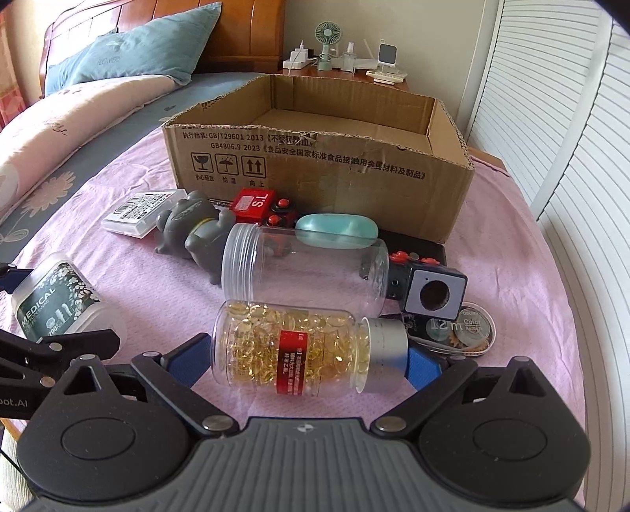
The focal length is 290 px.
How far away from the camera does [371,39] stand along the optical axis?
91.4 centimetres

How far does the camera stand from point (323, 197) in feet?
0.732

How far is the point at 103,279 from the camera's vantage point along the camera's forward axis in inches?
7.72

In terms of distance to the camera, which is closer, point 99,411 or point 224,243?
point 99,411

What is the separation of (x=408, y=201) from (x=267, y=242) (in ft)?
0.373

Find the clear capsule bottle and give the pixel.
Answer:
(299, 349)

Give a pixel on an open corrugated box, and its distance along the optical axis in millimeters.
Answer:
(323,173), 207 millimeters

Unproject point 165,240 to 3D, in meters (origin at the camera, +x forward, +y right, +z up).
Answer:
(0.191, -0.099, 0.022)

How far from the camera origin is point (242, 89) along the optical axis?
1.005ft

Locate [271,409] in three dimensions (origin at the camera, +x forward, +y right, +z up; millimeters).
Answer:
(145, -18, -74)

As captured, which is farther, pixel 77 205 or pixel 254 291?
pixel 77 205

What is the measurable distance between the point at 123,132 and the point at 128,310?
64.3 centimetres

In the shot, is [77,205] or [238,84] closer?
[77,205]

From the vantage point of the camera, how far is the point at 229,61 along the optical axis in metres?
0.923

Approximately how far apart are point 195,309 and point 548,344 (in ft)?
0.879

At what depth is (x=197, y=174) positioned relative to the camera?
23.5 cm

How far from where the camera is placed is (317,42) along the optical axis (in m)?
0.940

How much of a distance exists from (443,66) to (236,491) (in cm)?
140.0

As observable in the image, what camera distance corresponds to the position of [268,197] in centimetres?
21.8
